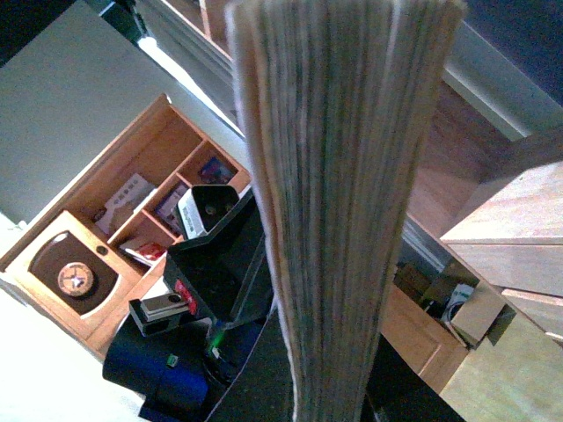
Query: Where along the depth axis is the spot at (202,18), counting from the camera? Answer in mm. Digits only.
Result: 730
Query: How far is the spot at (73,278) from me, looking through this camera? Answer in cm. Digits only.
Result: 179.3
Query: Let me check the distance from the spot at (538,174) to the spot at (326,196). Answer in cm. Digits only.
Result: 72.0
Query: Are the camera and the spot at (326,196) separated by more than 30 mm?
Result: yes
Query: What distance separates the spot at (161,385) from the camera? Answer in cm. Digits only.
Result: 21.4
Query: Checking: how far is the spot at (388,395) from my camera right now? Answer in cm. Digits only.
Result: 6.1
